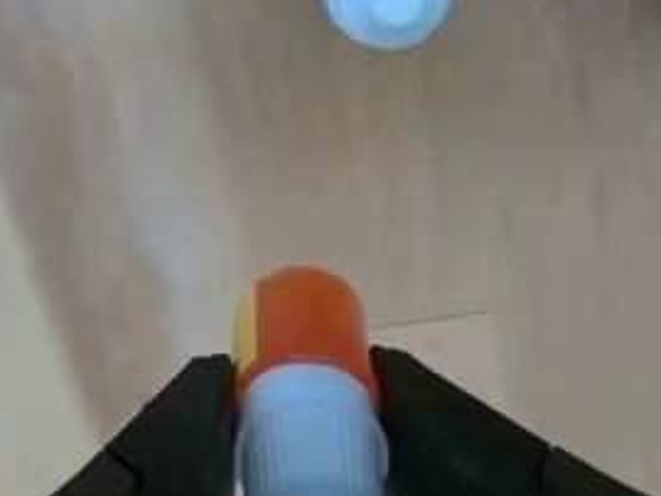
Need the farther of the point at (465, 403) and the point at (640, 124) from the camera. point at (640, 124)
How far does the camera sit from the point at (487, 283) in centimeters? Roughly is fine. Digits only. 16
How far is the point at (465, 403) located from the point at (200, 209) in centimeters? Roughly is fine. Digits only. 8
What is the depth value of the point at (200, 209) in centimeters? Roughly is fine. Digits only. 16
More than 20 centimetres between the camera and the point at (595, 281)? No
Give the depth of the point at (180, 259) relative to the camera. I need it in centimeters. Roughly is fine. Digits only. 16
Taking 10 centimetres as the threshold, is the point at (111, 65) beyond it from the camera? Yes
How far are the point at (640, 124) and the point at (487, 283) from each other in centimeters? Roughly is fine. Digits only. 4
